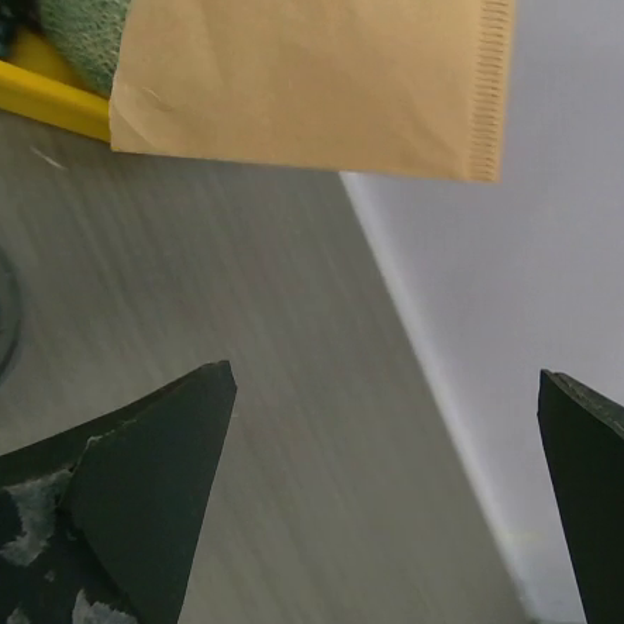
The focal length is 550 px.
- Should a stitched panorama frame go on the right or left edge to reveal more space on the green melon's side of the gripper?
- left
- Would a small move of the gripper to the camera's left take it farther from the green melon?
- no
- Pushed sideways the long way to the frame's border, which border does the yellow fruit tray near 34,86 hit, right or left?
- right
